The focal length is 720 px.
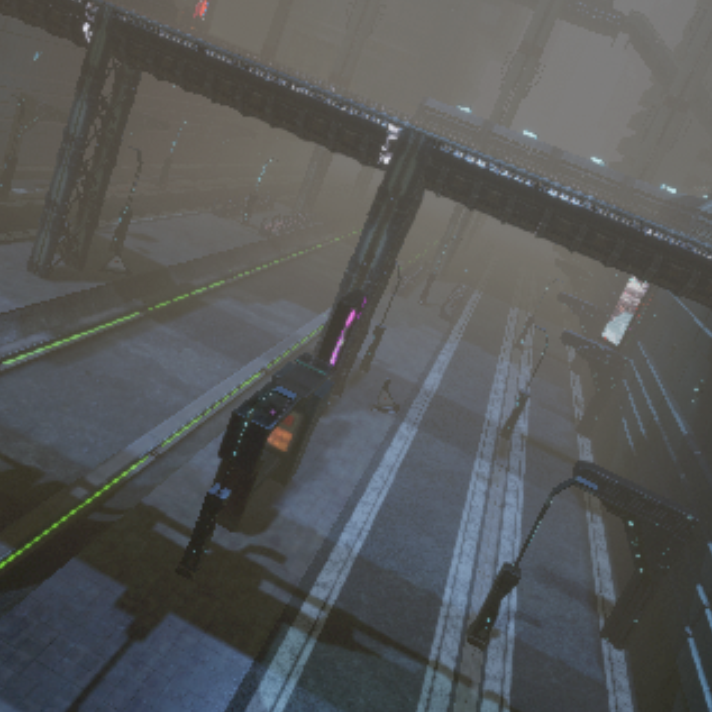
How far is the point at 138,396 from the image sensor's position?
28021mm

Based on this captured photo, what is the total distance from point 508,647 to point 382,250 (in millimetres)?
14054

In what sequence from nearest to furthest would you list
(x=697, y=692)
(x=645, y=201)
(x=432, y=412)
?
(x=697, y=692)
(x=432, y=412)
(x=645, y=201)

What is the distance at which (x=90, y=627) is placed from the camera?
1637 centimetres

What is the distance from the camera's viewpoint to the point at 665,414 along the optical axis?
28.6 m

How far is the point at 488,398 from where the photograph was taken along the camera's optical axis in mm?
39679

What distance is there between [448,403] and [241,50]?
44154 millimetres

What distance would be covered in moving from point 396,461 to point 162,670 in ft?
46.7

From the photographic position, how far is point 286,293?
4679cm

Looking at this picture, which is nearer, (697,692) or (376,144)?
(697,692)

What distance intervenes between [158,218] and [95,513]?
1179 inches

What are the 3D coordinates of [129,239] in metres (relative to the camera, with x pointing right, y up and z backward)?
(-13.22, 6.94, -41.12)

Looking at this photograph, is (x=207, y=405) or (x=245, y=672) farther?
(x=207, y=405)

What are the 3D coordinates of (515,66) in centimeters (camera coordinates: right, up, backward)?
(1501, 2754, -6545)

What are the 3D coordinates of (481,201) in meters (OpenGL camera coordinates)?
(4.57, 5.76, -25.85)

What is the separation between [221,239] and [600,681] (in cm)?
3581

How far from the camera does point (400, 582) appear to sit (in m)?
22.1

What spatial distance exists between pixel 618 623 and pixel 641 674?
1.72m

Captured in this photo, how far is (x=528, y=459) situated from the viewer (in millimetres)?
34208

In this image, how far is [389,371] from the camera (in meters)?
37.7

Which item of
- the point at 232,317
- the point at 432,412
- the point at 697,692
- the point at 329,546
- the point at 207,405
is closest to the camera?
the point at 697,692

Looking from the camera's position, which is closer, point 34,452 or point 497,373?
point 34,452

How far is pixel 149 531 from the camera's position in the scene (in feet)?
65.0
